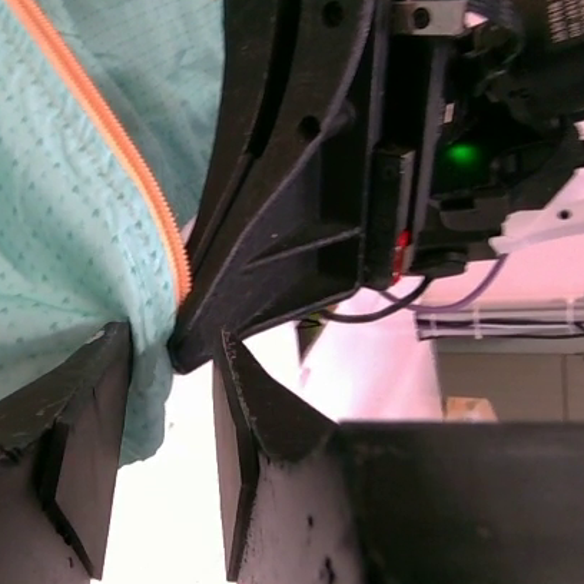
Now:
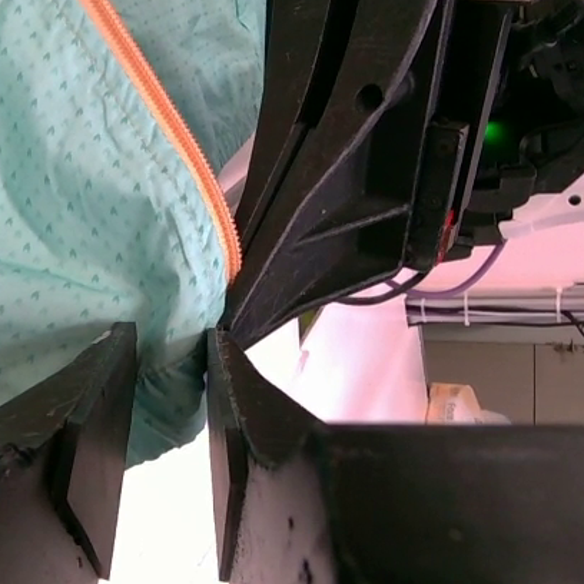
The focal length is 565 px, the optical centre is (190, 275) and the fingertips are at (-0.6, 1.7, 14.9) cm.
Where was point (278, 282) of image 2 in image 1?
[228, 303]
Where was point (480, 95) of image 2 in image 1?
[421, 123]
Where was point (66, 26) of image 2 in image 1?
[27, 70]
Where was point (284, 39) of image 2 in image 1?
[233, 77]
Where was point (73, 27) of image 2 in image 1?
[34, 71]
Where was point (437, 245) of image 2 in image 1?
[390, 265]
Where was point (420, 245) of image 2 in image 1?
[375, 266]
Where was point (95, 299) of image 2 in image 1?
[63, 316]
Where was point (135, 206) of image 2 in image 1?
[92, 231]
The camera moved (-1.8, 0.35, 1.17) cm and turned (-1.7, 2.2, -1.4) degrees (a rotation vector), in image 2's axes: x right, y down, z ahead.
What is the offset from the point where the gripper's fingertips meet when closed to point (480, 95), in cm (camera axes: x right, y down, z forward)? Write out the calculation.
Match in image 1: (421, 123)
Lens distortion: small
Corrected for the turn = (421, 123) rotated by (1.7, -2.2, 1.4) degrees = (402, 113)
Disparity in x = 402 - 480 = -78 px
Pixels from centre = 402 - 190 = 212 px
Depth = (focal length * move right - pixels from centre * move ahead) / disparity = (565 * (-1.8) - 212 * 1.17) / (-78) = (-1017 - 248.04) / (-78) = -1265.04 / (-78) = 16.2 cm
Right of the camera: about 8.4 cm
Down from the camera: about -5.3 cm
Offset = (right, down, depth) - fingertips = (8.4, -5.3, 16.2) - (-0.6, 1.7, 14.9) = (9.0, -7.0, 1.3) cm
Would closing now pinch that exact spot? no
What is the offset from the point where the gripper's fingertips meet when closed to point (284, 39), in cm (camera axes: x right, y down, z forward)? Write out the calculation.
Match in image 1: (233, 77)
Lens distortion: small
Corrected for the turn = (233, 77) rotated by (1.7, -2.2, 1.4) degrees = (217, 59)
Disparity in x = 217 - 284 = -67 px
Pixels from centre = 217 - 190 = 27 px
Depth = (focal length * move right - pixels from centre * move ahead) / disparity = (565 * (-1.8) - 27 * 1.17) / (-67) = (-1017 - 31.59) / (-67) = -1048.59 / (-67) = 15.7 cm
Right of the camera = (x - centre x) * depth / focal length = (284 - 190) * 15.7 / 565 = 2.6 cm
Down from the camera = (y - centre y) * depth / focal length = (39 - 275) * 15.7 / 565 = -6.6 cm
Offset = (right, down, depth) - fingertips = (2.6, -6.6, 15.7) - (-0.6, 1.7, 14.9) = (3.2, -8.3, 0.8) cm
Would closing now pinch that exact spot? no
